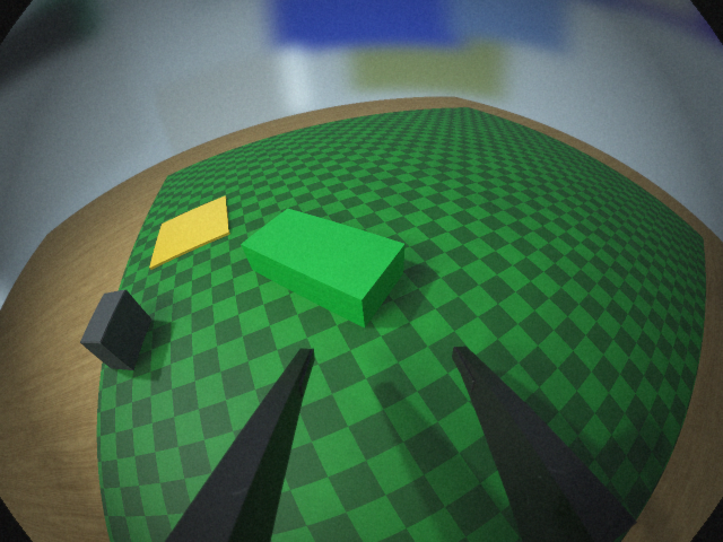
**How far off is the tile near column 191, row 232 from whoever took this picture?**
roughly 26.8 cm

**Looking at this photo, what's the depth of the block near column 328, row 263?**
roughly 17.1 cm

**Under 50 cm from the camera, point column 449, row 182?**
yes

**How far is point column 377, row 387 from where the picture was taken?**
roughly 13.8 cm

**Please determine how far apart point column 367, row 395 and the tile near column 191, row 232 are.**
roughly 27.0 cm

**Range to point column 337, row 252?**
roughly 17.9 cm

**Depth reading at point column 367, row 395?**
roughly 13.5 cm

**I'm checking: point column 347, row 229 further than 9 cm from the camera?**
yes

